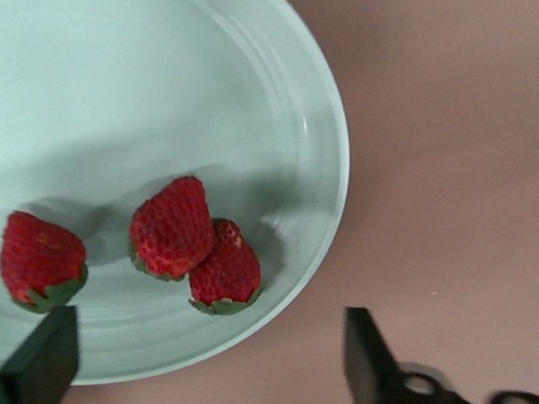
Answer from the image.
Tell me the gap between the fingertips and the pale mint-green plate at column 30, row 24.
About 116 millimeters.

